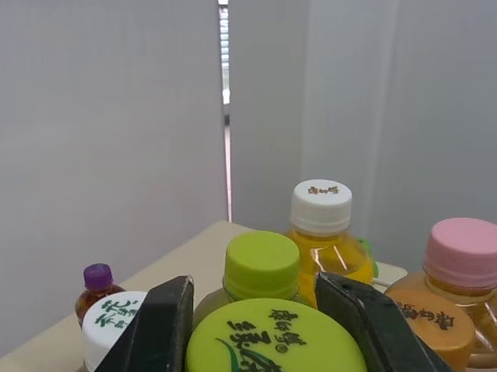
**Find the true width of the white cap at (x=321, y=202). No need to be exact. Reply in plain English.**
3 centimetres, roughly.

